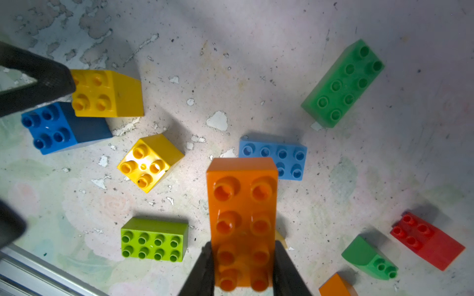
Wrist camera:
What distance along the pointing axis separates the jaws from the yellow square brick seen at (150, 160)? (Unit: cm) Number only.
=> 5.4
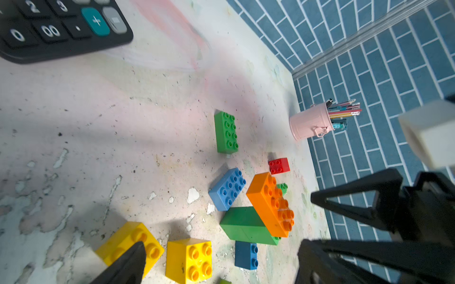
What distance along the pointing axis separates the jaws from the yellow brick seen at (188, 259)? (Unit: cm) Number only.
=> 2.8
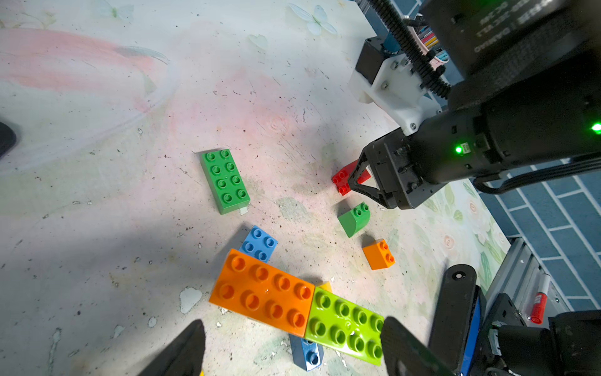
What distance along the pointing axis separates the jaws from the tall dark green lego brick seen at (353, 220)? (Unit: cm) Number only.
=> 17.4
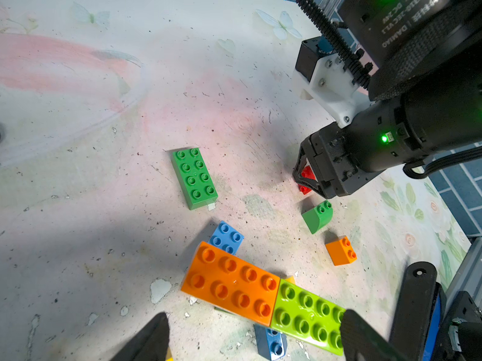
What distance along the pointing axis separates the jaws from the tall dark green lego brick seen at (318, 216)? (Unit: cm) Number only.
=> 17.6
